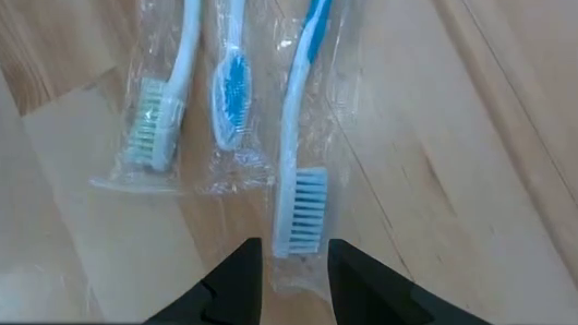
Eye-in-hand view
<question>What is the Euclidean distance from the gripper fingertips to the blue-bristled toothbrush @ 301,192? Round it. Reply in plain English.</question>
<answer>I'd put it at 2cm.</answer>
